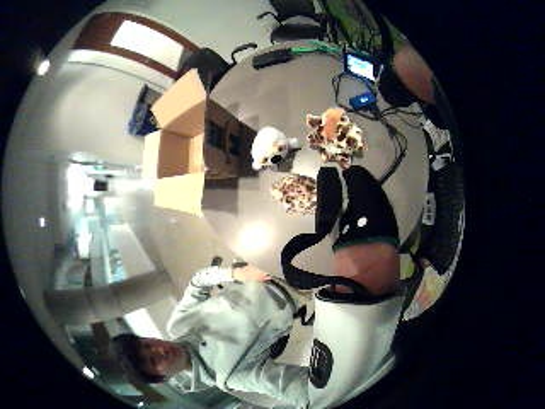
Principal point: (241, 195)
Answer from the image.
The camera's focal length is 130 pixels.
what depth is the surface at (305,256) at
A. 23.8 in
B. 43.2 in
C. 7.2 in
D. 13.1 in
D
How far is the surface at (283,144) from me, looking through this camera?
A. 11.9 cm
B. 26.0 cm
B
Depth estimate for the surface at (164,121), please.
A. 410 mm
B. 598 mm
A
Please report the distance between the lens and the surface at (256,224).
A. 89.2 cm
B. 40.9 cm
B
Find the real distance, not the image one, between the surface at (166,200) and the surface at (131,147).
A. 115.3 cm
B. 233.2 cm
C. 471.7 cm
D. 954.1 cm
B
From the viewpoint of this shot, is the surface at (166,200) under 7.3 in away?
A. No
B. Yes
A
